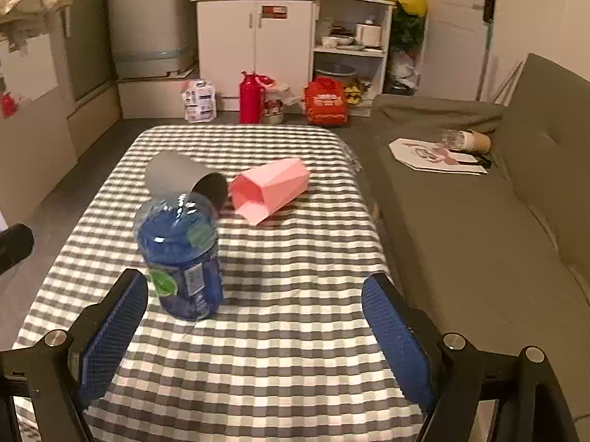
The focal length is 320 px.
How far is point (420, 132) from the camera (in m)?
1.038
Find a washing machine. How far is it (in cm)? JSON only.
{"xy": [148, 18], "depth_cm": 164.1}
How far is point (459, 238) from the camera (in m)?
0.648
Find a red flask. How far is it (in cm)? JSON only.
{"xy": [250, 97], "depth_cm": 164.1}
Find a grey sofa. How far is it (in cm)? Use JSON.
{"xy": [514, 234], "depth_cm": 63.7}
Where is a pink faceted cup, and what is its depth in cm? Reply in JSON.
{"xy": [270, 189], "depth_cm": 37.6}
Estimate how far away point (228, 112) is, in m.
2.044
